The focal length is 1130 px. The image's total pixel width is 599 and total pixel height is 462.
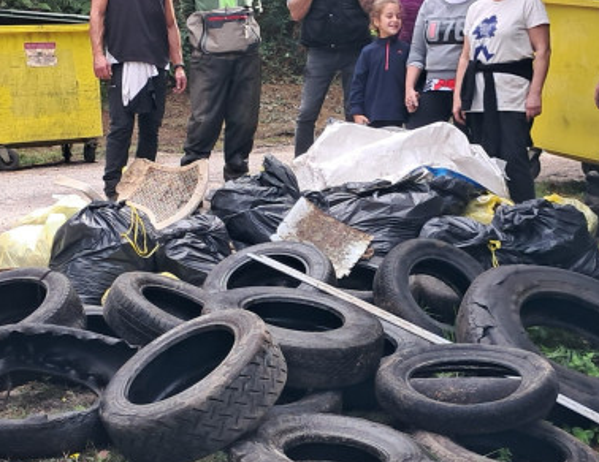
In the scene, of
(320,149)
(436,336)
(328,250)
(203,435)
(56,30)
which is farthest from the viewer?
(56,30)

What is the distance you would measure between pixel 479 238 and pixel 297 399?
2035 millimetres

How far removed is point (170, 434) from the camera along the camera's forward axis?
4.14m

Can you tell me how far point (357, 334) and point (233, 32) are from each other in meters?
4.21

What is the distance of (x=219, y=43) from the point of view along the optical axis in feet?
28.1

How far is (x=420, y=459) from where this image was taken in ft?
13.7

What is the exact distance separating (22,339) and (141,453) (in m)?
0.98

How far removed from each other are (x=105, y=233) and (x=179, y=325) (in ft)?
4.98

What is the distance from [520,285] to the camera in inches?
222

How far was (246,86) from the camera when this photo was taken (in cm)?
880

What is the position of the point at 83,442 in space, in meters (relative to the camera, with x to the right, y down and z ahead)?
(-0.84, 0.82, 4.48)

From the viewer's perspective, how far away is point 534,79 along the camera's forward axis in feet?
23.2

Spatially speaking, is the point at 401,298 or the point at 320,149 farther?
the point at 320,149

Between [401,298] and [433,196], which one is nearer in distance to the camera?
[401,298]

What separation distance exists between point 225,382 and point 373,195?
2.93m

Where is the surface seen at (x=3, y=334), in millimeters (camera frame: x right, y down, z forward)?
(-1242, 436, 4851)

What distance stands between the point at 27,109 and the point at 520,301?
7.83 m

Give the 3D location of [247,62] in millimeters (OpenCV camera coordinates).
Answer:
(-397, -1307, 8745)

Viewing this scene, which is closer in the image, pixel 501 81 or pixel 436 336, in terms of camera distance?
pixel 436 336

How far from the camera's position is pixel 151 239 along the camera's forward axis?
21.1 ft

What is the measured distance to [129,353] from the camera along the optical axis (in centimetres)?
499

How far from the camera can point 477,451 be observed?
475 cm

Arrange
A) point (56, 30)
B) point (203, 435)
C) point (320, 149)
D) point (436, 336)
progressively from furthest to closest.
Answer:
point (56, 30) > point (320, 149) > point (436, 336) > point (203, 435)
